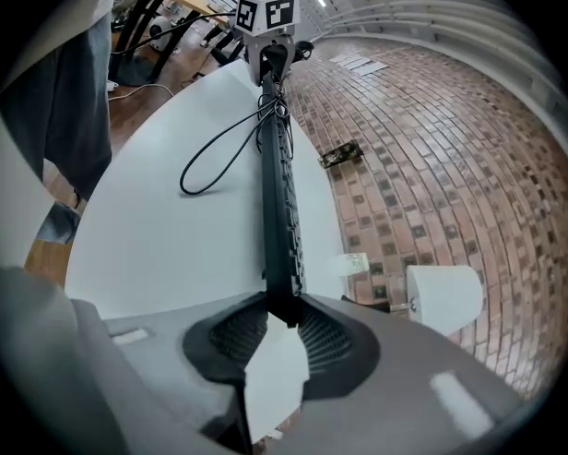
What distance separates the spot at (210, 150) from the camera in mm? Return JSON. Answer: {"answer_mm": 136}
How much more depth does the spot at (380, 120) have than the spot at (308, 233) in mm? Return JSON. Answer: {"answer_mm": 268}
Distance, the spot at (308, 233) to the spot at (315, 288) in mm? Return JSON. Answer: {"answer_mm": 114}
Distance of the spot at (318, 214) from the lens in mm? Return JSON. Answer: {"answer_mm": 385}
What's the depth of the spot at (229, 289) in this frame in mm? Return JSON. Answer: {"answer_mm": 119}
Depth reading at the spot at (315, 288) in mm? Return JSON. Answer: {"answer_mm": 264}
Distance of the spot at (210, 150) relative to the spot at (229, 289) in mm? Return JSON. Answer: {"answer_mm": 150}
